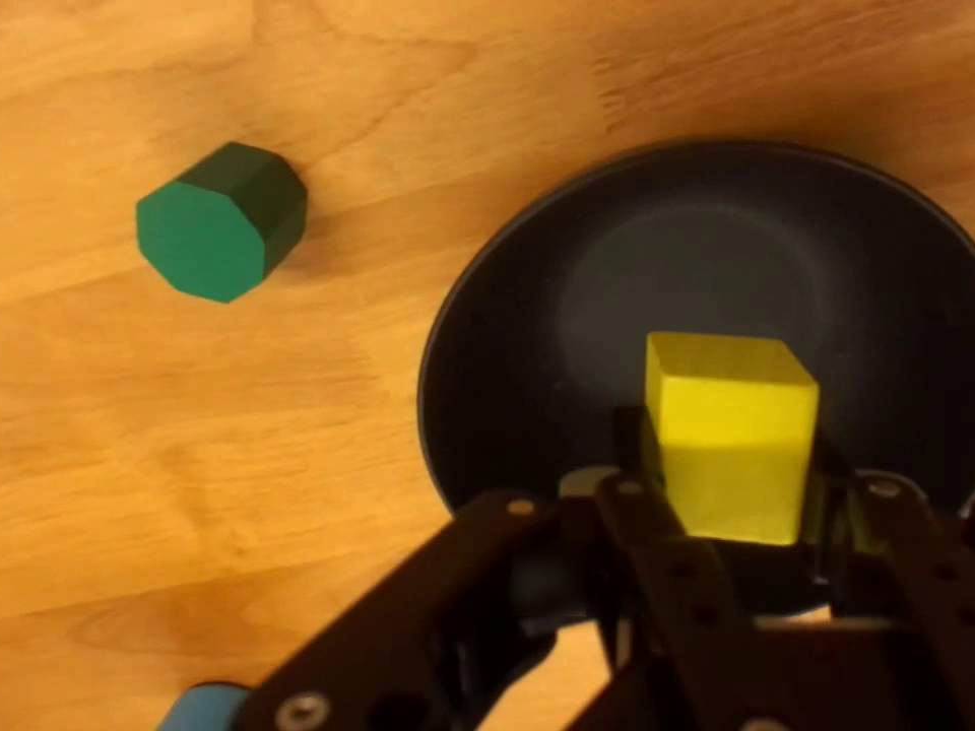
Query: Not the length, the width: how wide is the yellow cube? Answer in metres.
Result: 0.031 meters
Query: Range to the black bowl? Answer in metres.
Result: 0.253 meters
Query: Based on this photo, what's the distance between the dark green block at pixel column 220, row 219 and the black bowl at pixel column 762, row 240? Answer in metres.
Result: 0.171 meters
